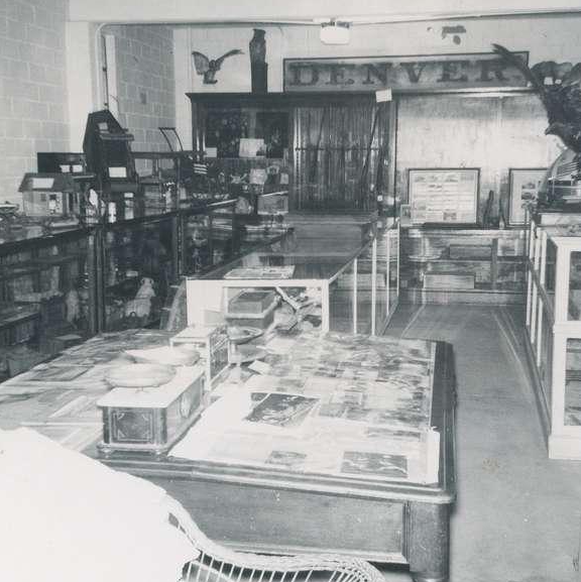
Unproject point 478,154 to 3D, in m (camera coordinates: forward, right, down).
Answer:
(10.17, 2.31, -1.67)

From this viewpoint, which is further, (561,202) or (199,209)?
(199,209)

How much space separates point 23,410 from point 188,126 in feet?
28.4

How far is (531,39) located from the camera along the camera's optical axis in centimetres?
1002

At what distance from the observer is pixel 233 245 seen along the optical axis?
31.1 ft

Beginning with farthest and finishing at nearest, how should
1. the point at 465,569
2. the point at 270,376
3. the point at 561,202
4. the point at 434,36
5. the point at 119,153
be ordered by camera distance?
the point at 434,36 → the point at 119,153 → the point at 561,202 → the point at 465,569 → the point at 270,376

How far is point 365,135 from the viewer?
10.0 metres

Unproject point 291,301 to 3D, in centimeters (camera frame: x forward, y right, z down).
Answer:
(444, 0, 5)

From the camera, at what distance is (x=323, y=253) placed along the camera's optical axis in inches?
227

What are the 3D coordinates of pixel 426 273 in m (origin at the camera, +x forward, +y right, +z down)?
(9.94, 1.64, -0.21)

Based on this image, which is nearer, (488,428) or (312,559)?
(312,559)

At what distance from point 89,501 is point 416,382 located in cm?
154

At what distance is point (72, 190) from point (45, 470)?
5.39 meters

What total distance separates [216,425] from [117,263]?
176 inches

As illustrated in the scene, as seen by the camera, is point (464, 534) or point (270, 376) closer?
point (270, 376)

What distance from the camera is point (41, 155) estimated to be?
725cm

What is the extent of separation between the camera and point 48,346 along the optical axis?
5.58 metres

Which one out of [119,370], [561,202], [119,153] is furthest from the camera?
[119,153]

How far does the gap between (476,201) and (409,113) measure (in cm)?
137

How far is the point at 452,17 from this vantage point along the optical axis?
779 centimetres

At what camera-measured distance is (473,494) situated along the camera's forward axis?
166 inches

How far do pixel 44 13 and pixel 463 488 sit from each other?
5945 mm

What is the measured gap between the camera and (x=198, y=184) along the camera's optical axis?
31.6 ft
